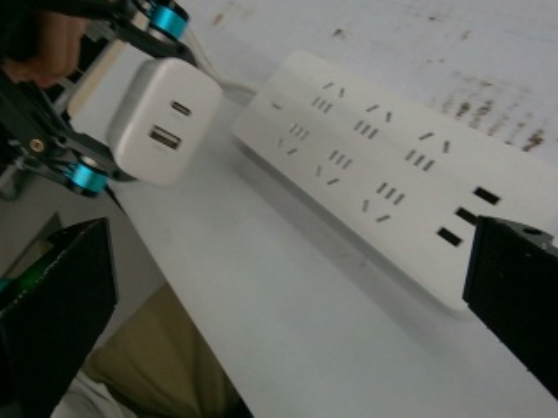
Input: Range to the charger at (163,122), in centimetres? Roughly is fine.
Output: 14 cm
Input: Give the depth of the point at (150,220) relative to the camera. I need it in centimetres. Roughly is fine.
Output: 36 cm
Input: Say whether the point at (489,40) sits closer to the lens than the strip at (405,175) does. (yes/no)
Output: No
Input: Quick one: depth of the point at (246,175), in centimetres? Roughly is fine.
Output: 32 cm
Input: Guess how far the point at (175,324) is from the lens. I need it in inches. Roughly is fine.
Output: 18 in
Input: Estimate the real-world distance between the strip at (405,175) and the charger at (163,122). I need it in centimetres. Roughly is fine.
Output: 15 cm
